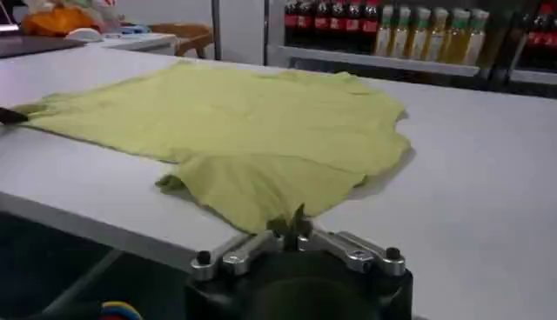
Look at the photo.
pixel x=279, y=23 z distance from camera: 149 cm
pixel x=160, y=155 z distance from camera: 32 cm
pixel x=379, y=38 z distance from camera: 127 cm
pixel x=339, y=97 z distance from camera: 52 cm
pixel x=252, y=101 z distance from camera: 49 cm
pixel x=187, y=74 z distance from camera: 63 cm
